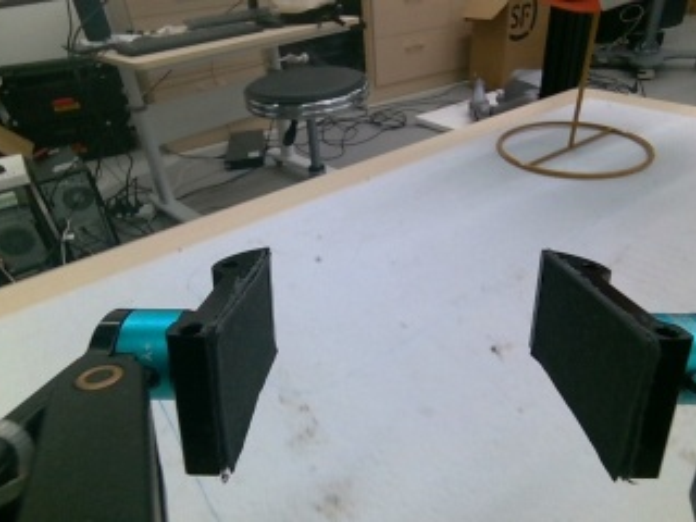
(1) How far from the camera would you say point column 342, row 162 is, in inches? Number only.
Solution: 86.7
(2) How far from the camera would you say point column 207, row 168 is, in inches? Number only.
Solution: 89.8
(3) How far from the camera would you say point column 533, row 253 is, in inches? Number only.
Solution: 14.0
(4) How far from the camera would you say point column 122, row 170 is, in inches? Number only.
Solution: 92.6
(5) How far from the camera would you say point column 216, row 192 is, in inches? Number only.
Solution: 80.7
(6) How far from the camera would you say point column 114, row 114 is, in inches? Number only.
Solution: 97.1
